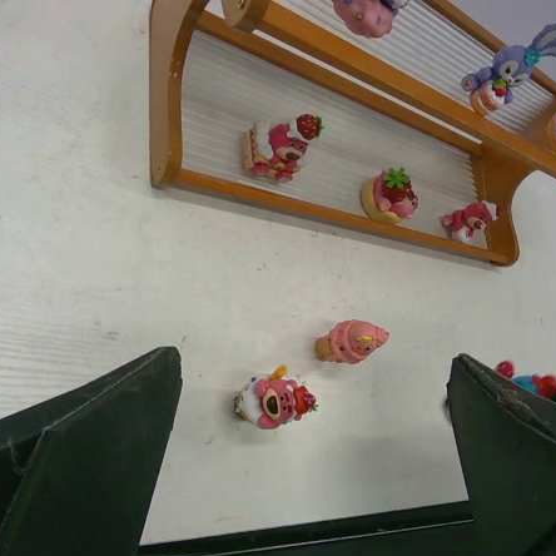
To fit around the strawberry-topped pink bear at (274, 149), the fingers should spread 58 millimeters.
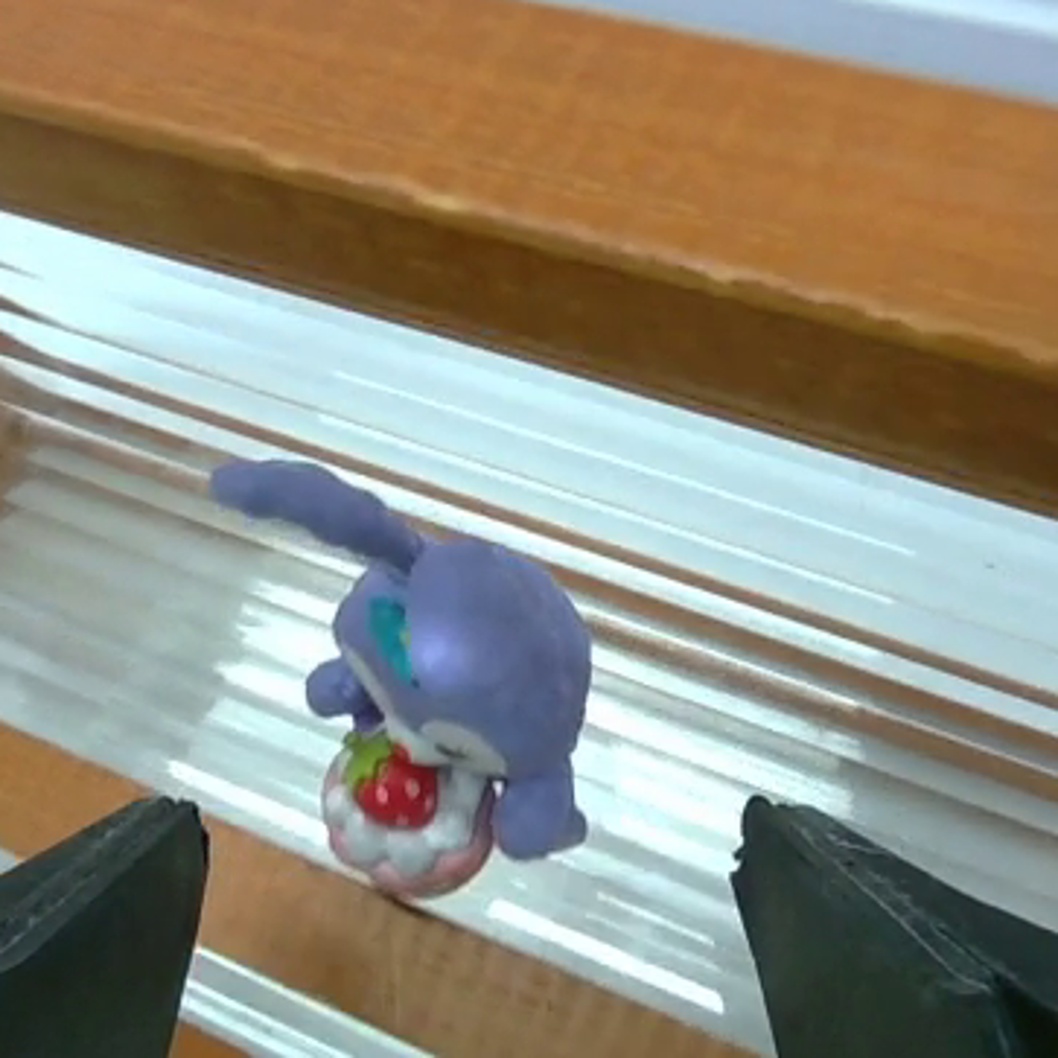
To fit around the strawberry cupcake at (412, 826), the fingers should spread 26 millimeters.
